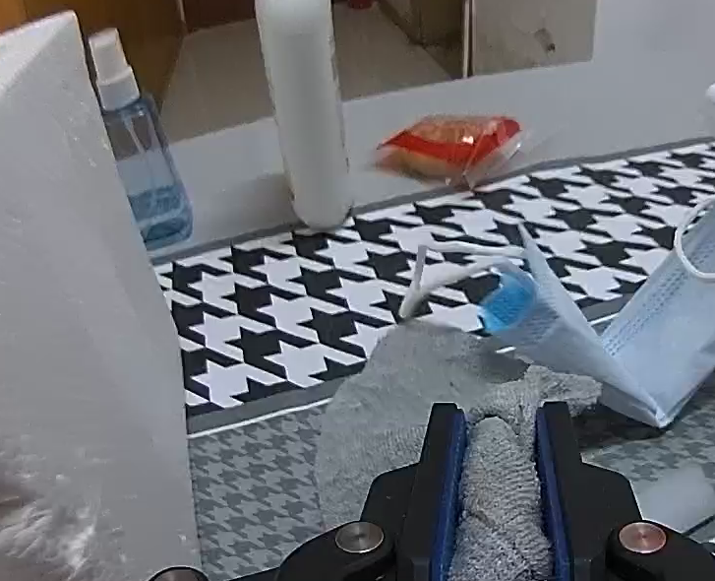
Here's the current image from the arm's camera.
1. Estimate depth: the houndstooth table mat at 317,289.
306 millimetres
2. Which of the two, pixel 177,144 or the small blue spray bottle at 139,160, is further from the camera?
pixel 177,144
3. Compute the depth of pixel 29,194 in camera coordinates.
136 millimetres
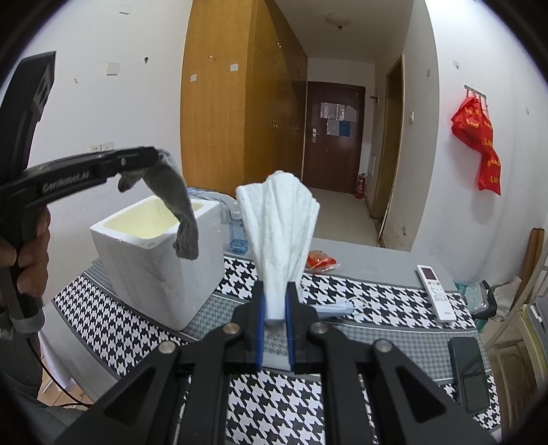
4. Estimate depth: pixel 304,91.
3143 millimetres
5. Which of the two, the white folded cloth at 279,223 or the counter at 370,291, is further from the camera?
the counter
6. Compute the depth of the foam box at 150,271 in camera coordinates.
232 millimetres
